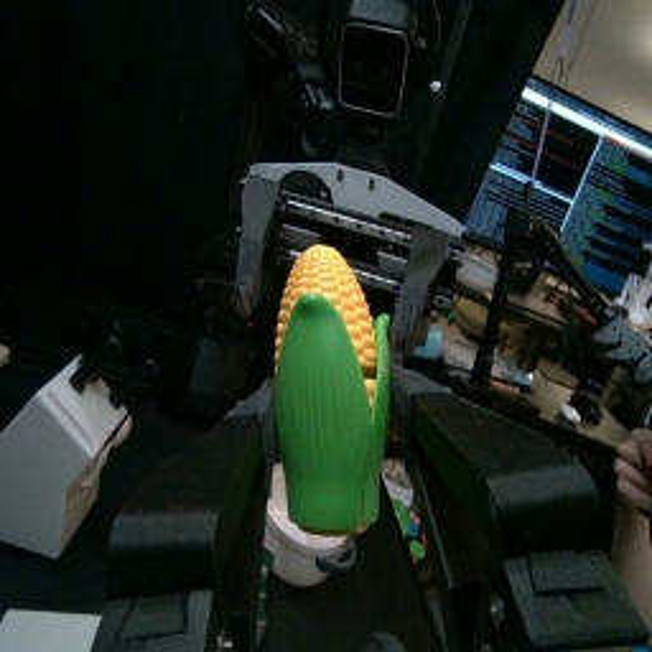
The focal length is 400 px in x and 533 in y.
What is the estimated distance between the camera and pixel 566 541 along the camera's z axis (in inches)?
2.85

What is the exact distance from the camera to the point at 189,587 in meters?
0.070

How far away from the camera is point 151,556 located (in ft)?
0.228

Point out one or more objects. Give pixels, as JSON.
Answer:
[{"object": "corn cob", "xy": [327, 319]}]
